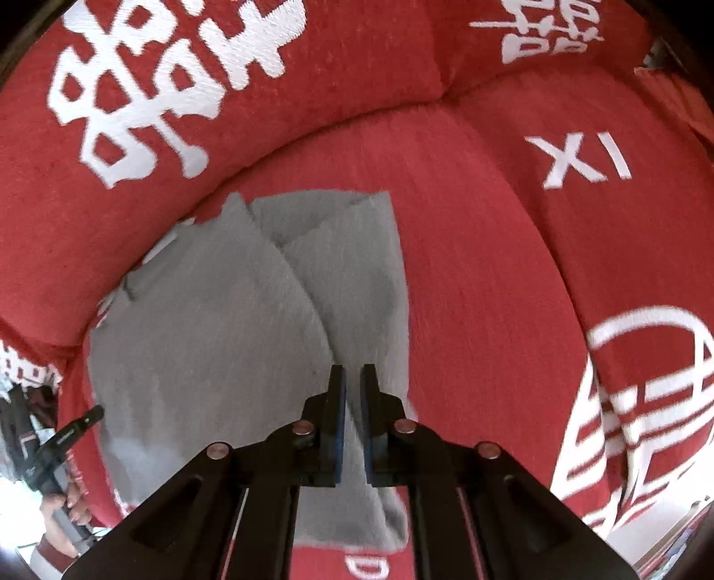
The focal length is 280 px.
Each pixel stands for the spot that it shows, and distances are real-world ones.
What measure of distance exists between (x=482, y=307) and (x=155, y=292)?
0.965ft

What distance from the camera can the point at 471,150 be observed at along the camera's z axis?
0.609ft

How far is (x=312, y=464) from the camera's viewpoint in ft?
0.222

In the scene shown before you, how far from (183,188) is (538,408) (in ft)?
1.023

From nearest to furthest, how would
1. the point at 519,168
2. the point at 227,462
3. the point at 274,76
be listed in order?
the point at 227,462 → the point at 274,76 → the point at 519,168

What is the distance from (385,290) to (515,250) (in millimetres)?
91

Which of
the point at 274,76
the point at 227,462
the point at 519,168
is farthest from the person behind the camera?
the point at 519,168

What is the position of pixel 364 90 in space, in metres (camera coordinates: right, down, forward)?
(0.011, -0.170, 0.168)

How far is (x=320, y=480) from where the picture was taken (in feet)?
0.207

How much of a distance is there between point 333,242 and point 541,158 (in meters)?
0.188

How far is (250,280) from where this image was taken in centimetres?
18.0

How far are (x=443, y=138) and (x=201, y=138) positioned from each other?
192 millimetres

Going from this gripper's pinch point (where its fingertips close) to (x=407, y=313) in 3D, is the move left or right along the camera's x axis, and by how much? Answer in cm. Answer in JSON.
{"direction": "right", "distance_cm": 3.1}

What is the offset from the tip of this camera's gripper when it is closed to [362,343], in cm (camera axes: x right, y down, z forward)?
(0.5, -1.6, 2.1)

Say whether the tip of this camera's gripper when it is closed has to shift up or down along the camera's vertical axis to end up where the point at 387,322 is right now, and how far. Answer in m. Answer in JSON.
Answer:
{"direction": "up", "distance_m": 0.028}

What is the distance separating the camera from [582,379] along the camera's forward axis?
127 millimetres

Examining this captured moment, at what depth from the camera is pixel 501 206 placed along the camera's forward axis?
16.6 cm

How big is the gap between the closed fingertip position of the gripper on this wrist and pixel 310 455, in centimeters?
5.9

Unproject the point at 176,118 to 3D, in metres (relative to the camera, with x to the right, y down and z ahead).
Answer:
(-0.117, -0.126, 0.125)

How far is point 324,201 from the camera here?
17.9 centimetres

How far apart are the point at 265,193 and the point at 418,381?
19.1 cm

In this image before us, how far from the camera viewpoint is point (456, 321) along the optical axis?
152 mm

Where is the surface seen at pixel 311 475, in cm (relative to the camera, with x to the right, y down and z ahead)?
(-1.0, 4.5, 6.3)

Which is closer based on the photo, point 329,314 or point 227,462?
point 227,462

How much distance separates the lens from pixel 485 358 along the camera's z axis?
144 mm

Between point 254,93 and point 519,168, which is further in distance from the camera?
point 519,168

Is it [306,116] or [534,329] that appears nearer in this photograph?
[534,329]
